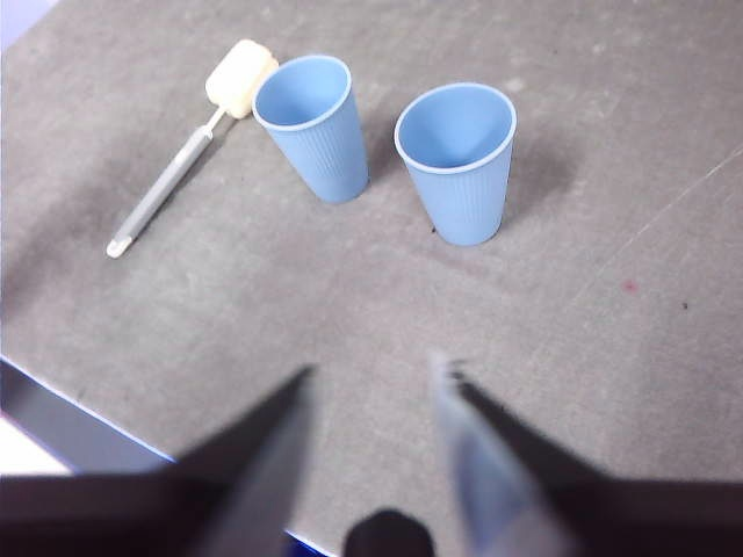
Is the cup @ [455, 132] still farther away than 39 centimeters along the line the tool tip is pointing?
No.

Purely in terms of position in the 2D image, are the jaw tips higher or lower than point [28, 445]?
Higher.

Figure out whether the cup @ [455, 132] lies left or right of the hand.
right

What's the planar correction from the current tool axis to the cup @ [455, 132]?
5.9 centimeters right and 3.0 centimeters up.

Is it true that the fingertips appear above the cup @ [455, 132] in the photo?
No.

